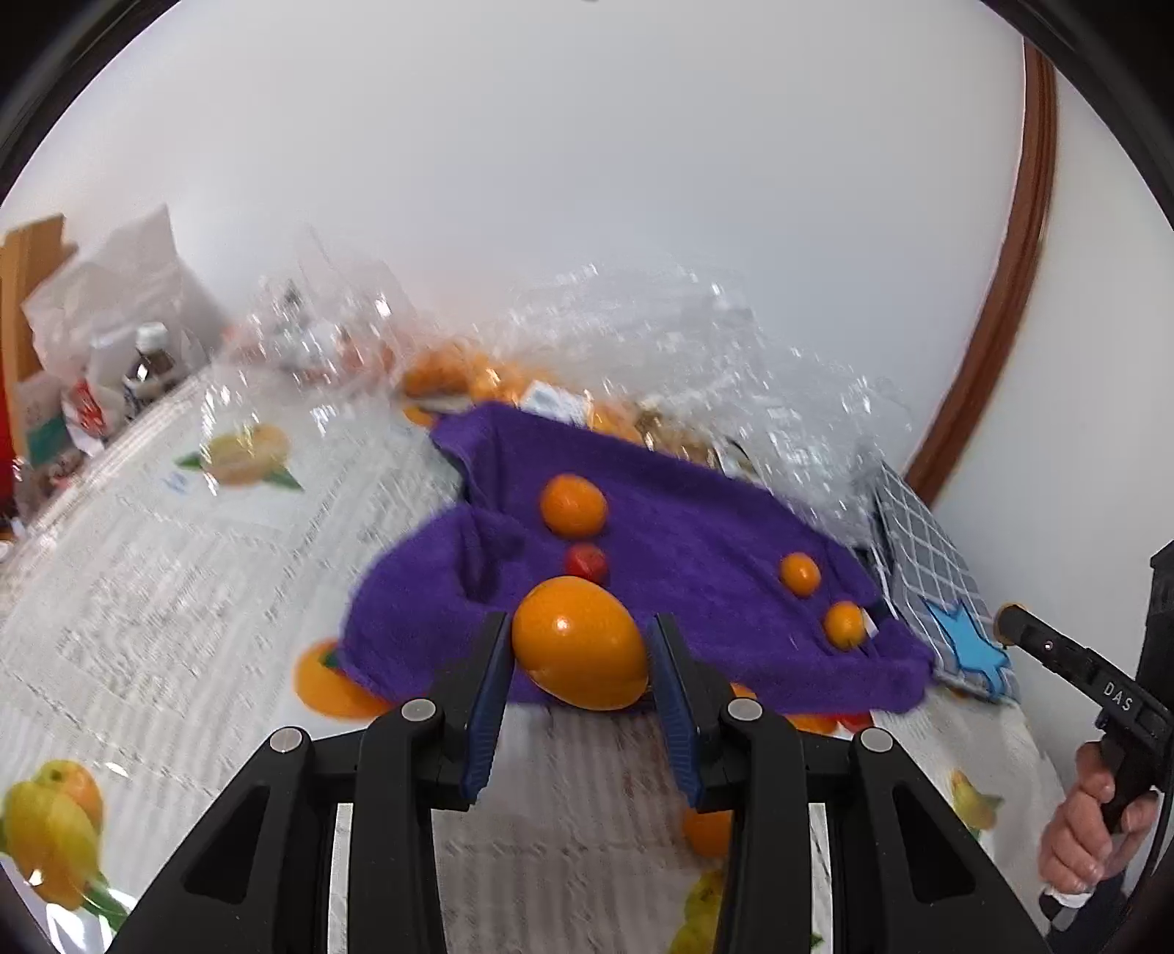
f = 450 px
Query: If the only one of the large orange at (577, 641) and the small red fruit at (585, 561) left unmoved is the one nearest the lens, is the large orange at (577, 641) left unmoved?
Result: yes
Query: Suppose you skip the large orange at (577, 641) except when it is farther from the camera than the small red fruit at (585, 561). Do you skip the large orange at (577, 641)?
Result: yes
